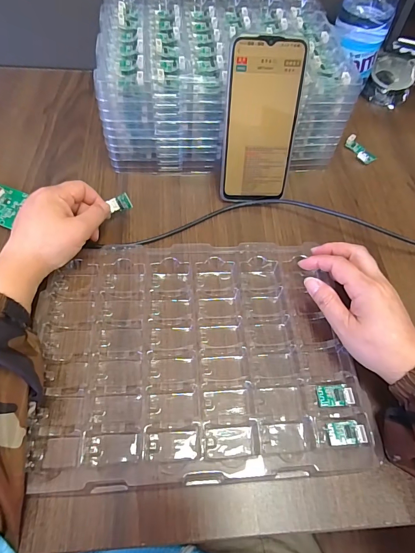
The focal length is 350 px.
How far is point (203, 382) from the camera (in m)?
0.300
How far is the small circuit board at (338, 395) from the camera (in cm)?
29.9
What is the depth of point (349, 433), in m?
0.281
